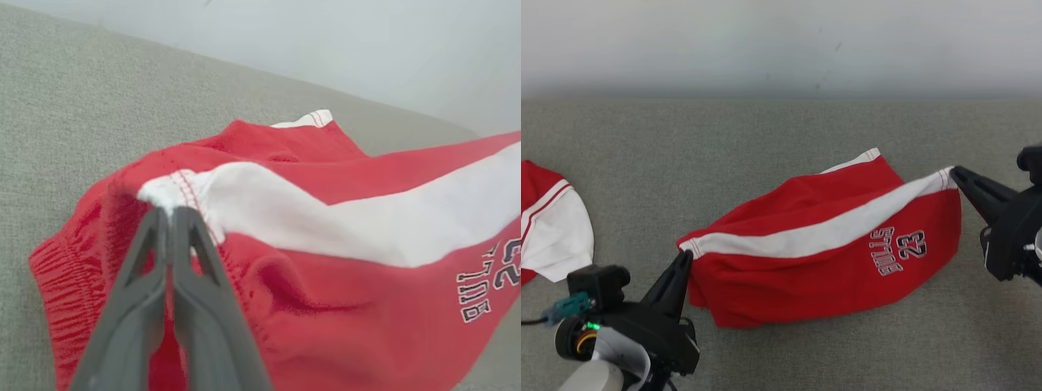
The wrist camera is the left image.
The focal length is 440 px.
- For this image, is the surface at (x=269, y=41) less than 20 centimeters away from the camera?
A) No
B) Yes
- A)
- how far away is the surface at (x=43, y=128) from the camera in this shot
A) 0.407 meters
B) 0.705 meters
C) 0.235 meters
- C)
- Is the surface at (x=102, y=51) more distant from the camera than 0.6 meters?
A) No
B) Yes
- A)
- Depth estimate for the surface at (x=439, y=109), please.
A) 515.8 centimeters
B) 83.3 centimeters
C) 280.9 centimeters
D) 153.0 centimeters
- B)
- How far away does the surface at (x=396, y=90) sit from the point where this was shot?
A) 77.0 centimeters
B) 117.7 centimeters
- A)
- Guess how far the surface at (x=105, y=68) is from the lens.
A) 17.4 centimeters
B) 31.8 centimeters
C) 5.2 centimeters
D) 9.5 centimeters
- B)
